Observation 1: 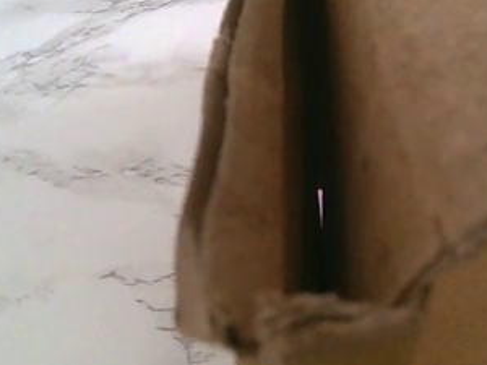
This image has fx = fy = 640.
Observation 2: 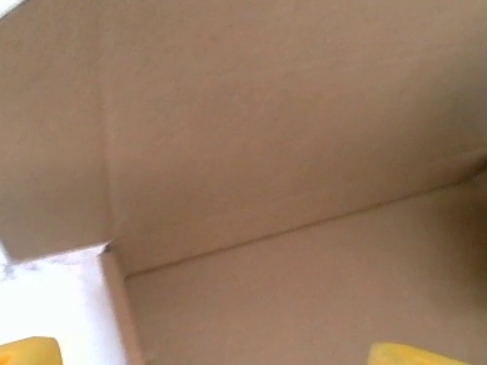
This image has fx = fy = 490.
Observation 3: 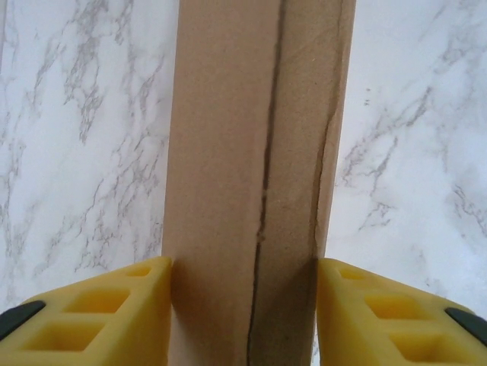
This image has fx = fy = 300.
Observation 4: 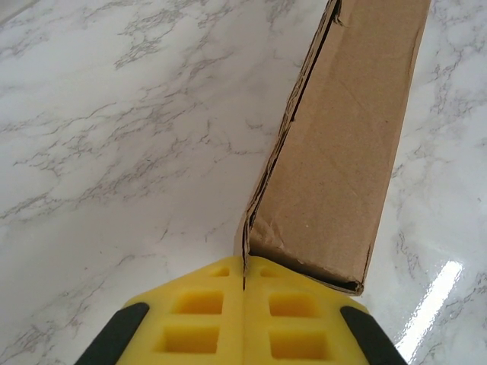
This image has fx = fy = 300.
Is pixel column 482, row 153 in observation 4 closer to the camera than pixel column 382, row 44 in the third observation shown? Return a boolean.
False
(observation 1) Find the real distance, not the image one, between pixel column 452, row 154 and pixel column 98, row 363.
19.4 centimeters.
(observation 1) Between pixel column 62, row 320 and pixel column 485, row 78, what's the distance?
20.6 centimeters.
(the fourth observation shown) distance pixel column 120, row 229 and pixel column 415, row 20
27.9 centimeters.
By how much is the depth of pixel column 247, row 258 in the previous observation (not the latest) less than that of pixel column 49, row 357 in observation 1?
14.2 centimeters.
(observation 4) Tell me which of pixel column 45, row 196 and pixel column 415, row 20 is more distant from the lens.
Pixel column 45, row 196.
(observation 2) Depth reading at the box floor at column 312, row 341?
29.7 centimeters.
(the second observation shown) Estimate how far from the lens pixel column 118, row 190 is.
19.5 centimeters.
